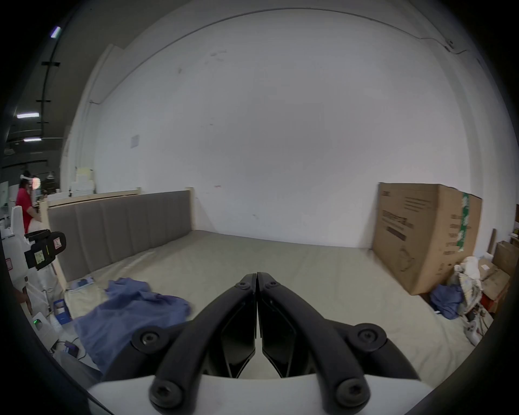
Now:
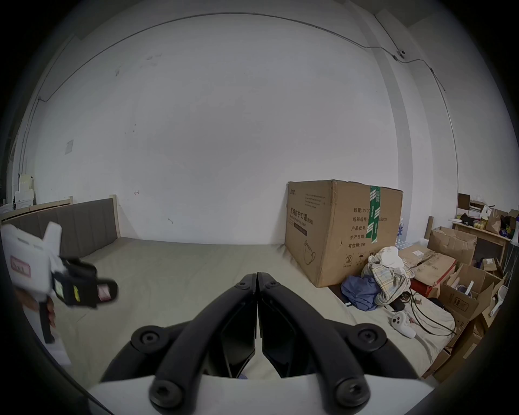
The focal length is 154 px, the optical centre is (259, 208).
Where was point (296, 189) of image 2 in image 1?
[391, 190]
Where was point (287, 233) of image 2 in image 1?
[376, 236]
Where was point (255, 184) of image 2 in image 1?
[348, 183]
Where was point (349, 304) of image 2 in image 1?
[438, 312]
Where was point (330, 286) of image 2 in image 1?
[421, 294]
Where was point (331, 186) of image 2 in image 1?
[437, 190]
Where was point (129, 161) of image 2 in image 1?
[209, 154]
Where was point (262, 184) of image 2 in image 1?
[355, 184]
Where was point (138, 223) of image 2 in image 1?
[217, 217]
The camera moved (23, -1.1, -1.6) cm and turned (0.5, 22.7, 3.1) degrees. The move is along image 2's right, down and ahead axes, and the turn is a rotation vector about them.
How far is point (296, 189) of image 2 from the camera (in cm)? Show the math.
In image 1: (391, 190)
Lens distortion: too large to triangulate
Estimated depth ≈ 99.9 cm
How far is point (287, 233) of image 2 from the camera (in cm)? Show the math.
In image 1: (376, 236)
Lens distortion: too large to triangulate
Estimated depth ≈ 116.2 cm
